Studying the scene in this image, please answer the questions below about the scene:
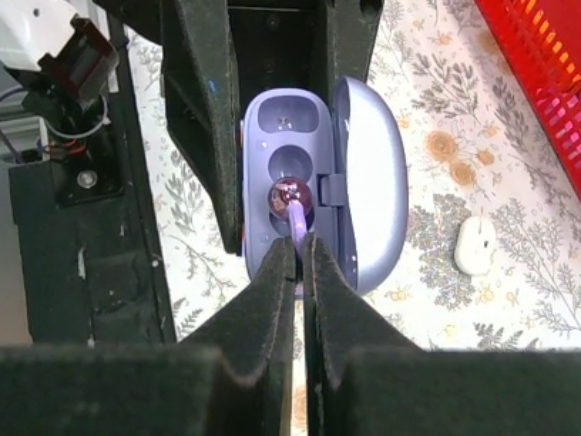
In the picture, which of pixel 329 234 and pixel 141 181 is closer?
pixel 329 234

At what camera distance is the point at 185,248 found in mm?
582

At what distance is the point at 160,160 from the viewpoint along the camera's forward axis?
0.612m

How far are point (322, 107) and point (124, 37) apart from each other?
547mm

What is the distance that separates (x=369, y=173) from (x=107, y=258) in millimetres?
474

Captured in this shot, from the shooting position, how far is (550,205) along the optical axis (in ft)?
2.108

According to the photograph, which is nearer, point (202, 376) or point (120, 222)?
point (202, 376)

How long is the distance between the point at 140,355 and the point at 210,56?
152 millimetres

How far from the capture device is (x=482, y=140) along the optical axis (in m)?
0.663

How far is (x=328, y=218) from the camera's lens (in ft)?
0.540

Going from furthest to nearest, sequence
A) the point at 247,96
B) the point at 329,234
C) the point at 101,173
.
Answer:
the point at 101,173, the point at 247,96, the point at 329,234

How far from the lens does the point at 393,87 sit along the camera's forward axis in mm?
675

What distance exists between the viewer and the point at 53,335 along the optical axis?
0.542m

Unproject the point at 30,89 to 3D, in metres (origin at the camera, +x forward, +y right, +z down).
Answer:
(0.496, -0.232, -0.115)

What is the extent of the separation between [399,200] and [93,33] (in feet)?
1.422

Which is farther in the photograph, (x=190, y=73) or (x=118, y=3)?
(x=118, y=3)

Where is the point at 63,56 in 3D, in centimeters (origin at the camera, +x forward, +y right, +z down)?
(47.8, -19.6, -14.0)

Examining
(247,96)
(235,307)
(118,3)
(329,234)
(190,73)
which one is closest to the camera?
(235,307)

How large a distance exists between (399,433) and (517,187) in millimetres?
668

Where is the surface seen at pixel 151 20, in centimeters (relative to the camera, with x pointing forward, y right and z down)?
(31.8, -8.0, -11.4)

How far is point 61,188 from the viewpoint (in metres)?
0.584

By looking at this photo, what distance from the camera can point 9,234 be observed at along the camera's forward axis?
1.869 ft

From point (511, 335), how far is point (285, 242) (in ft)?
1.696
